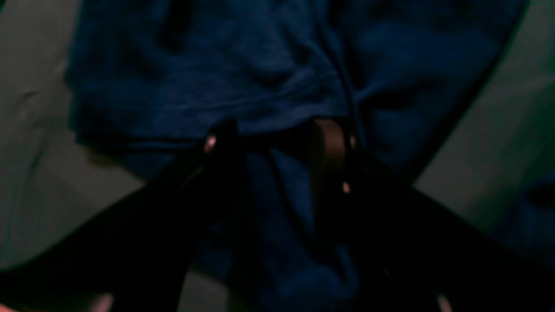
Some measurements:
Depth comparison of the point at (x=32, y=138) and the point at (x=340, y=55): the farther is the point at (x=32, y=138).
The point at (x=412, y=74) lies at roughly 10.2 centimetres from the camera.
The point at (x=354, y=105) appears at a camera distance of 11.0 centimetres.
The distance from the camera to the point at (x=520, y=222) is 9.2 centimetres.
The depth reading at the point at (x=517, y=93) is 9.2 centimetres.
